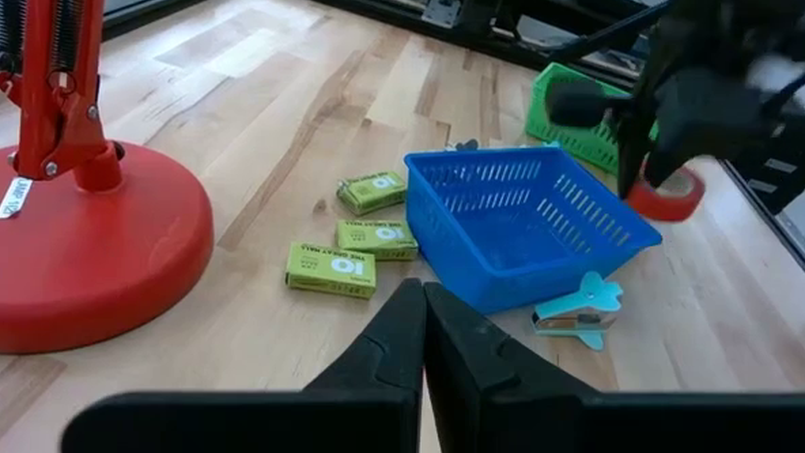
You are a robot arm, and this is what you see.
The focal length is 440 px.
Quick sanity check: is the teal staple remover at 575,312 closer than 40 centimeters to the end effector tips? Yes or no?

Yes.

